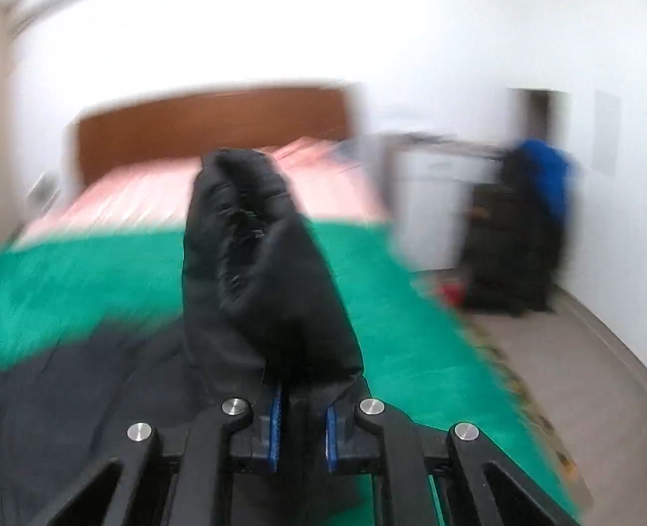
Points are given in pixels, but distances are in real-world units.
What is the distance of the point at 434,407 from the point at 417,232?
147.8 centimetres

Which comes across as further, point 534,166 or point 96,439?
point 534,166

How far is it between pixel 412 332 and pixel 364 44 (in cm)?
191.0

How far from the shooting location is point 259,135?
1.694 meters

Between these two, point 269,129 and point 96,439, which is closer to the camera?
point 96,439

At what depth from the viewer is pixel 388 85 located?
1796 mm

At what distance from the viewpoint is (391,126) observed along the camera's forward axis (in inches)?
75.92

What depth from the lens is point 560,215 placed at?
1.325 meters

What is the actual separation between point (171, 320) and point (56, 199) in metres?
2.183

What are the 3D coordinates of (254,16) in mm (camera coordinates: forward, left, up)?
(1458, 401, 1570)

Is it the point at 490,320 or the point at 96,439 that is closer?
the point at 96,439

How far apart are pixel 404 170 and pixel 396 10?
1248mm

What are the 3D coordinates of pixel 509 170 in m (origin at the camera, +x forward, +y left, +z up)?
(1.309, -0.948, 0.467)

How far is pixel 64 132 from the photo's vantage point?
1.481 m

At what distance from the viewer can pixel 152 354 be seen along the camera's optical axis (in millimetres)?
427

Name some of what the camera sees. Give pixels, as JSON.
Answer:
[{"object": "black jacket", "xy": [262, 274]}]

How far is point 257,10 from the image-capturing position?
1.442 metres

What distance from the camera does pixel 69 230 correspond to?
954 mm
